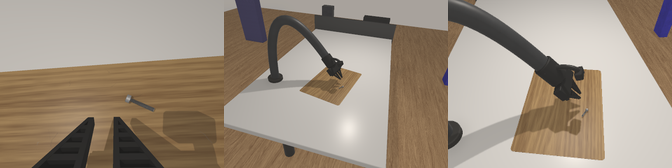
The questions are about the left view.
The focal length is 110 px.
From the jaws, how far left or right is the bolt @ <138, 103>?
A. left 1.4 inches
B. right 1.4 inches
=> B
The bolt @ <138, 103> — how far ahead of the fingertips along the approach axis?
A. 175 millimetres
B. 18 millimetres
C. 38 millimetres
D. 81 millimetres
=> C
